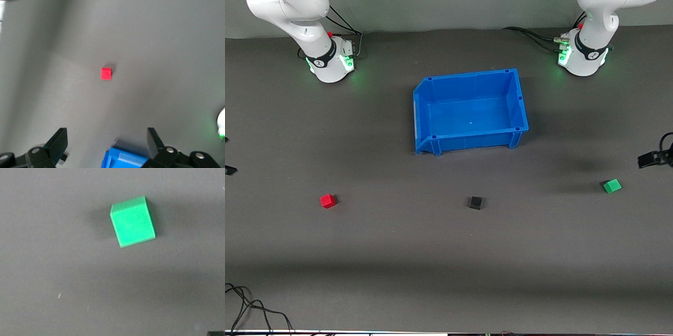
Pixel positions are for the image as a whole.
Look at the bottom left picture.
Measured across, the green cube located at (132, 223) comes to 1.5 in.
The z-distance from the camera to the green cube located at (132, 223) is 13.4 in.
